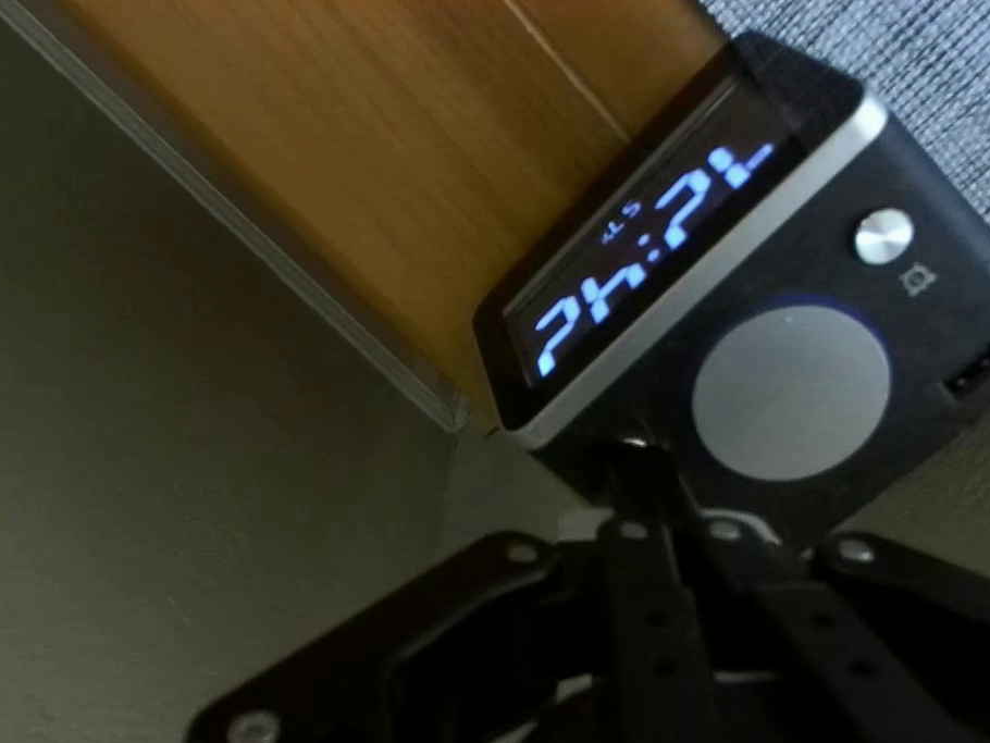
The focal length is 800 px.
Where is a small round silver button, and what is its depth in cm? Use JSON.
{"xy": [883, 235], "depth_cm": 15.0}
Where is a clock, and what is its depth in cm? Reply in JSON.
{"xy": [787, 271], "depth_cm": 15.5}
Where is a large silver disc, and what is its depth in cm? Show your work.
Pixel: (792, 392)
Edges: (700, 438), (883, 347)
Size in pixels = √((883 - 700)² + (438 - 347)²) = 204 px
True size ≈ 4.0 cm
Depth = focal length · true size / size in pixels = 800 · 4.0 / 204 = 15.7 cm
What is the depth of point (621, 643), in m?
0.093
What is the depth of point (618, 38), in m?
0.199
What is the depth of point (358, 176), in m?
0.214
